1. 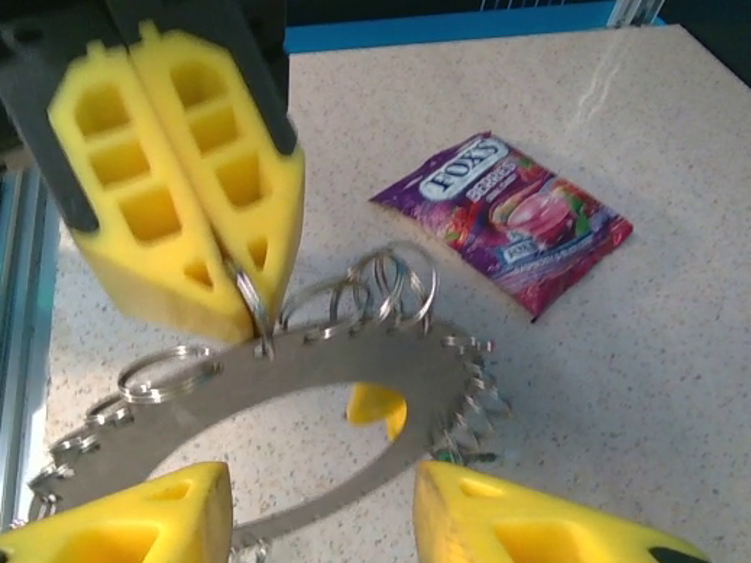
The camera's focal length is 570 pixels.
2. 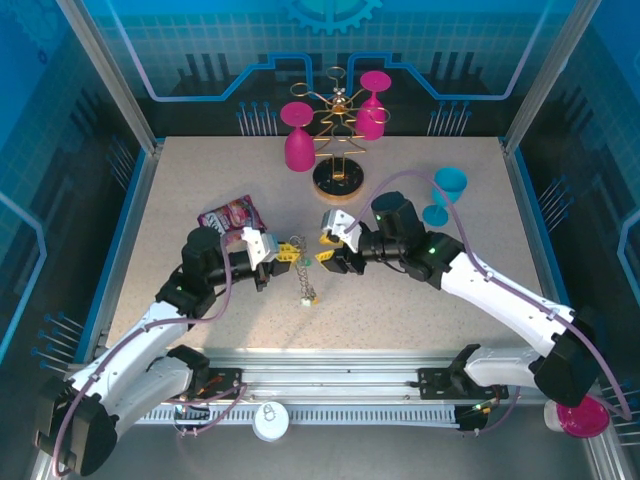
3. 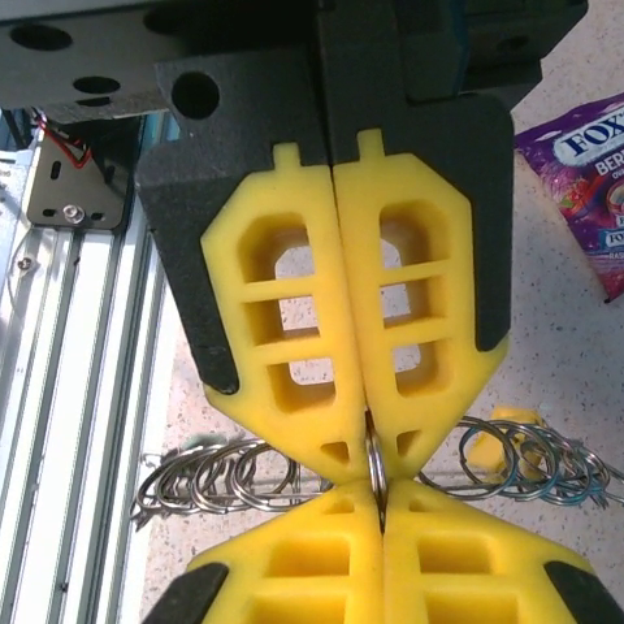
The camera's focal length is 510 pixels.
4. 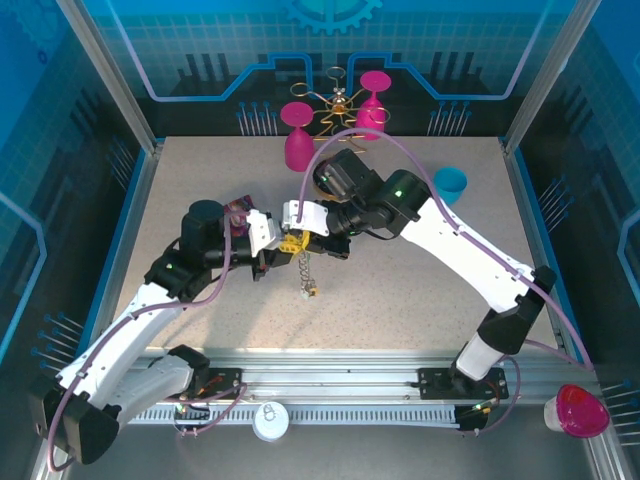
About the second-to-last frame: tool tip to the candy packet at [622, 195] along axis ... 34.5 centimeters
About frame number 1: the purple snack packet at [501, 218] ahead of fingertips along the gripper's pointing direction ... 34.4 centimeters
